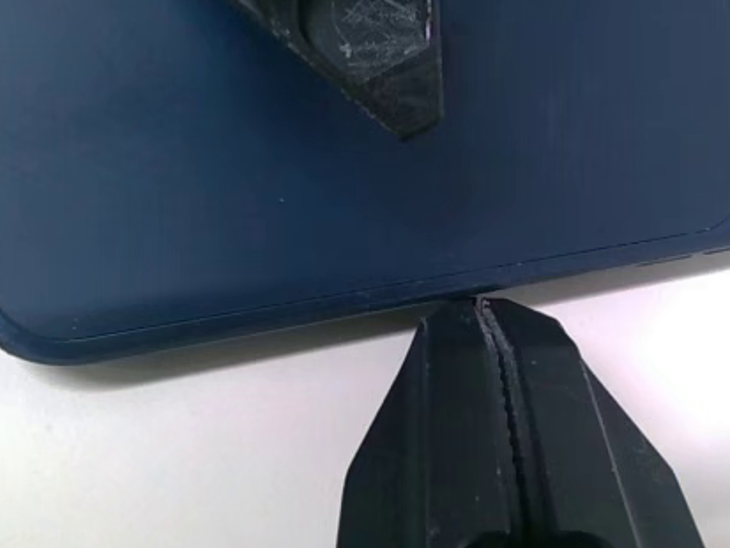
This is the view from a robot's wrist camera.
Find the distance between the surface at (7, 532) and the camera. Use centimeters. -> Around 10.2 centimeters
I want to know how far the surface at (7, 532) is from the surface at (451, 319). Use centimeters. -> Around 7.1 centimeters
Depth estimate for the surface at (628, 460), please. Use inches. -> Around 2.5 inches
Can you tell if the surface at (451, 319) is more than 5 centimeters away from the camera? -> Yes
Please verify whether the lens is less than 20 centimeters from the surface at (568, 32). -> Yes
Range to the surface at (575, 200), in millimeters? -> Around 104 millimeters
